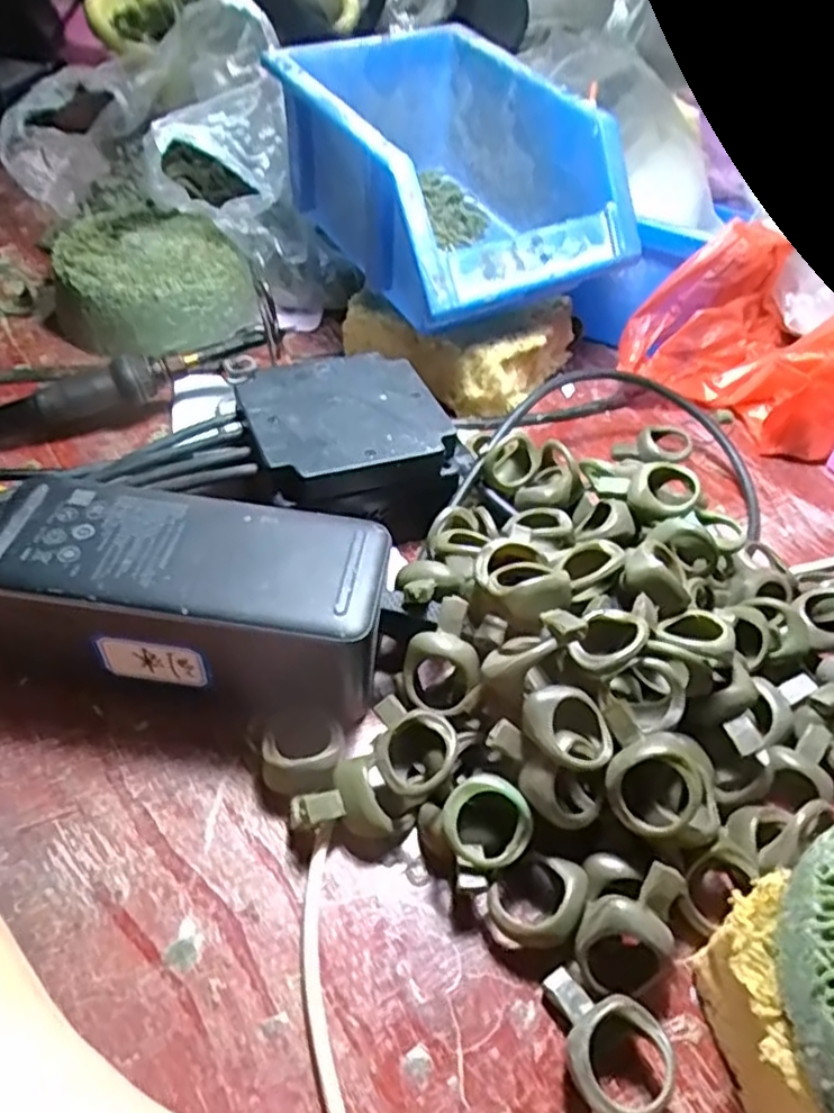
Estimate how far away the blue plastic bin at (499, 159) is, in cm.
38.8
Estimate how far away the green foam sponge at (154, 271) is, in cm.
41.5
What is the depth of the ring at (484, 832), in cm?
20.9
